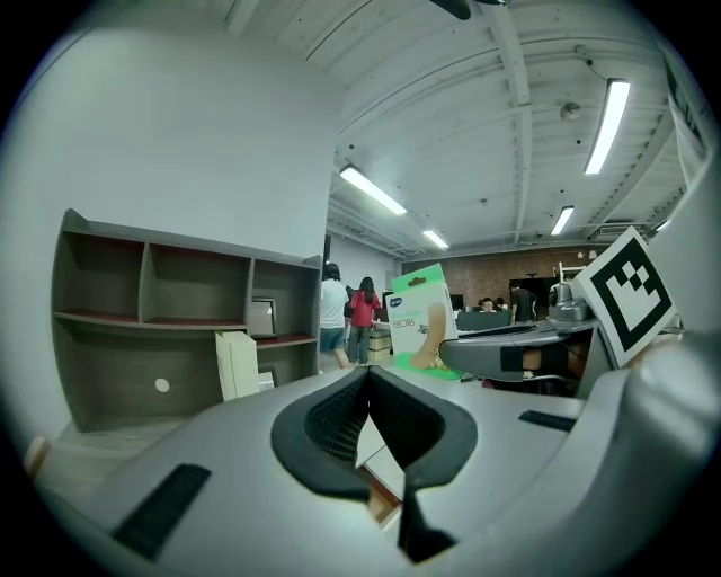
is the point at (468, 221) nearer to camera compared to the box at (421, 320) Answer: No.
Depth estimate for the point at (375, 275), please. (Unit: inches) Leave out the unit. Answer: 195.5
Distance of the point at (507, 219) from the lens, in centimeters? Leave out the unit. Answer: 282.2
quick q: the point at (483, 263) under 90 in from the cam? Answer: No.
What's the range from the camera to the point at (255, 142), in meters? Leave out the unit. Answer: 0.527
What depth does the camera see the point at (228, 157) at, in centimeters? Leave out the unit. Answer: 46.0
